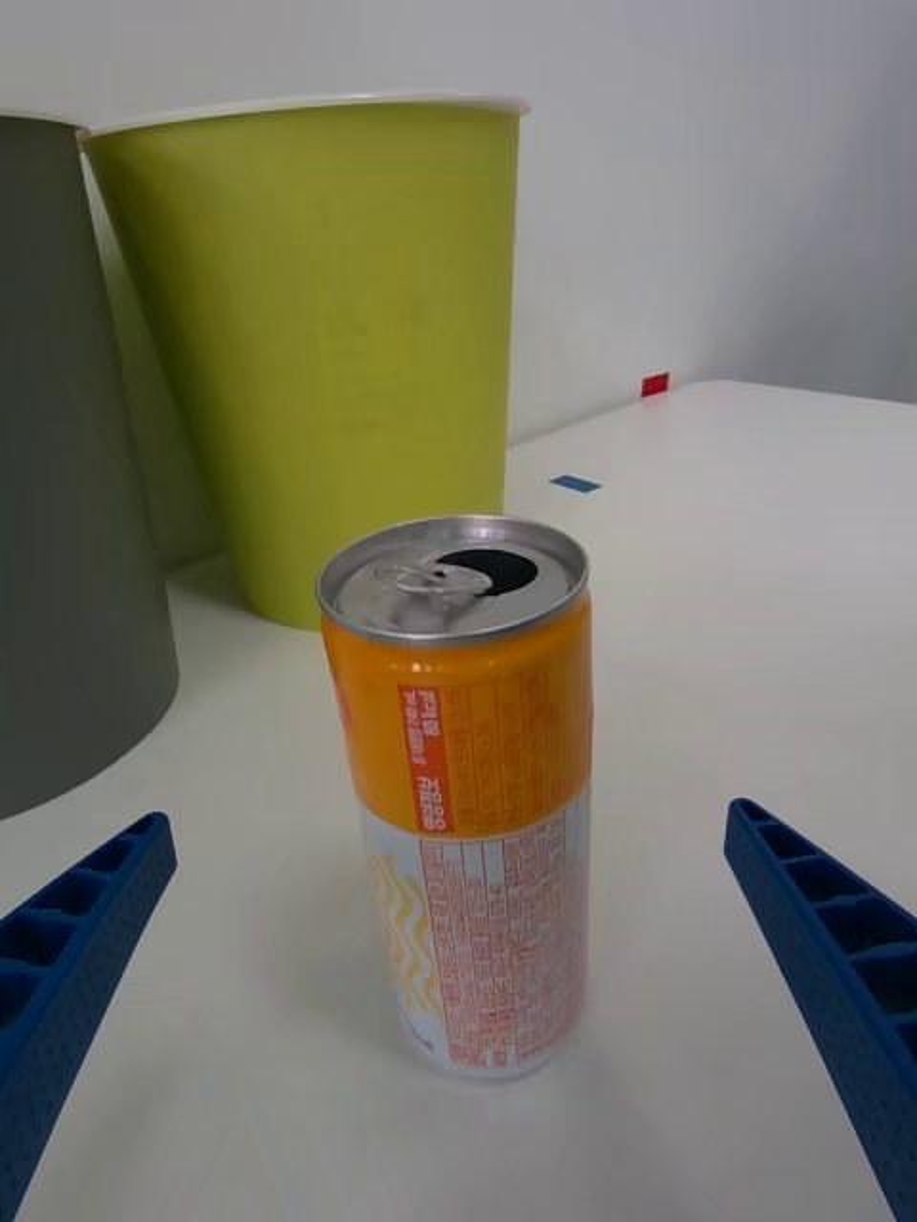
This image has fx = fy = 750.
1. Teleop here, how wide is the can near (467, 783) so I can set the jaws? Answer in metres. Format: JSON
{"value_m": 0.046}
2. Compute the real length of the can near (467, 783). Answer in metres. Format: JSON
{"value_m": 0.134}
